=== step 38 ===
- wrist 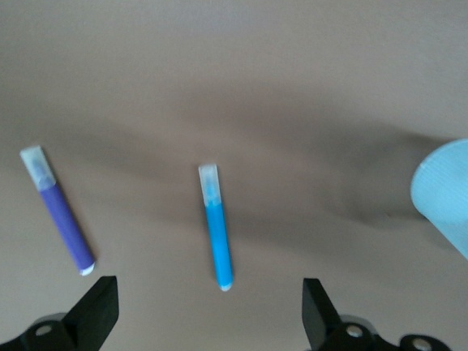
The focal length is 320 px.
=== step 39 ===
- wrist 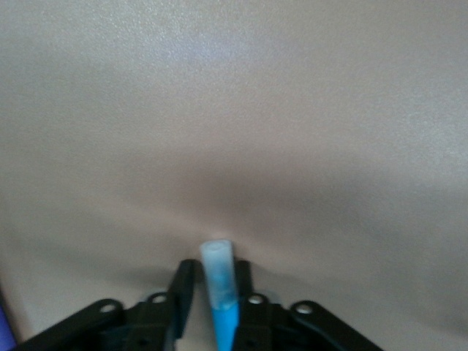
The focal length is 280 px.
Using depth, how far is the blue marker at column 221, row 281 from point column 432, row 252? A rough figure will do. approximately 0.12 meters
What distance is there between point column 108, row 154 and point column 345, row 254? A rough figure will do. approximately 0.14 meters
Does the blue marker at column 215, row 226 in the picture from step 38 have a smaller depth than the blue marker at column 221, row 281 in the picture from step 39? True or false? false
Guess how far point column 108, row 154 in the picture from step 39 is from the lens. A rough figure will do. approximately 0.14 meters
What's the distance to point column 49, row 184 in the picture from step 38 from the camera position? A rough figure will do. approximately 0.27 meters
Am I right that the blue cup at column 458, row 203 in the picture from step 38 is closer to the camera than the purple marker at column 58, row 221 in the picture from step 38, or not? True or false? true
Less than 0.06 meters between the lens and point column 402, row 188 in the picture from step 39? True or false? false
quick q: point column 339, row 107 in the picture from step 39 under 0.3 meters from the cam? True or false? true
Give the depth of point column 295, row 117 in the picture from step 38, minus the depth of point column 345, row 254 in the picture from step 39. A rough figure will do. 0.10 meters
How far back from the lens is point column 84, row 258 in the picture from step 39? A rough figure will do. approximately 0.16 meters
